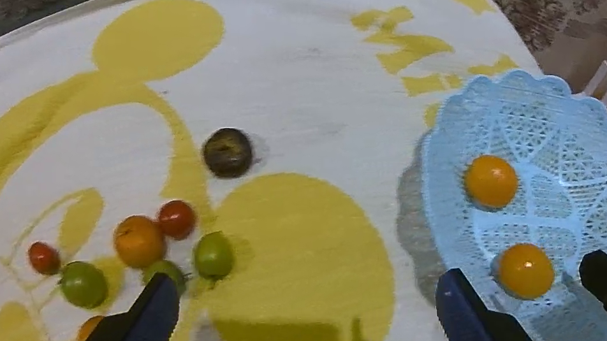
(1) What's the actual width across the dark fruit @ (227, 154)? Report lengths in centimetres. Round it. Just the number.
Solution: 4
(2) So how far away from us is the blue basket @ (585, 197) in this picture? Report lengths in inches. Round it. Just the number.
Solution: 11
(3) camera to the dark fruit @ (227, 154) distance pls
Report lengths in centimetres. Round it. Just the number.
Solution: 29
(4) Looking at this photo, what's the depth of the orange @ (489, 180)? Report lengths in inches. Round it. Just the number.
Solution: 10
